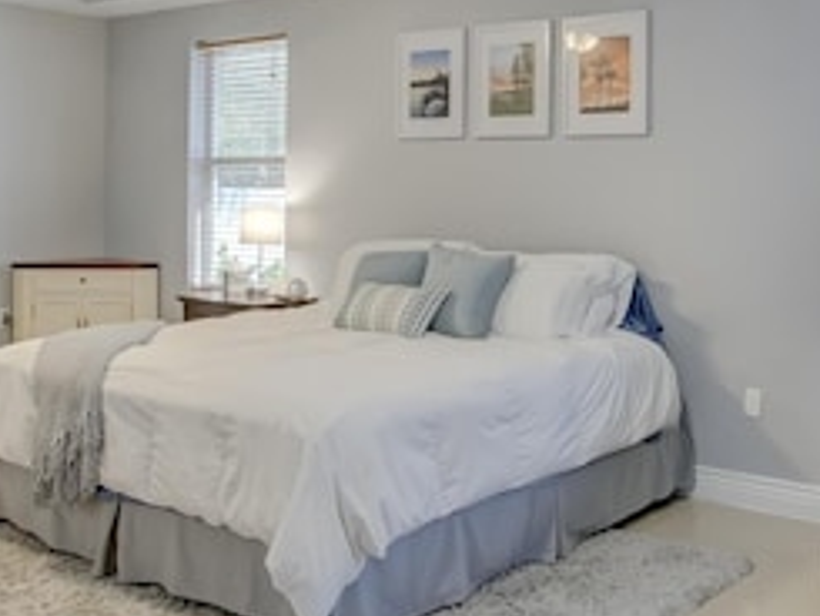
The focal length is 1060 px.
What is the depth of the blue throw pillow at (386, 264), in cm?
475.8
